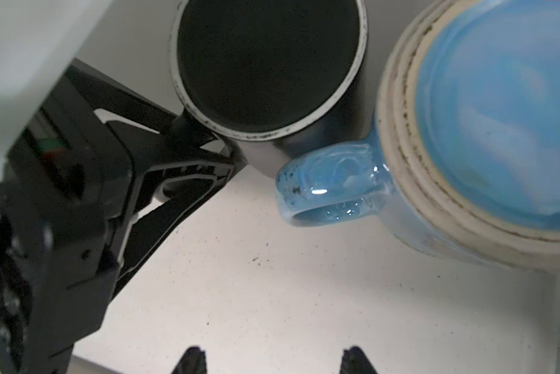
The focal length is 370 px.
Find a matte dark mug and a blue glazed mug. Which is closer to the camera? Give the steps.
Matte dark mug: pixel (269, 28), depth ≈ 14.8 cm
Blue glazed mug: pixel (535, 153), depth ≈ 10.0 cm
Compare the depths: 10.0 < 14.8
Answer: blue glazed mug
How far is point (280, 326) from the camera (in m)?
0.21
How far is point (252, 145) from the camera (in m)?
0.14
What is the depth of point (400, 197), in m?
0.11
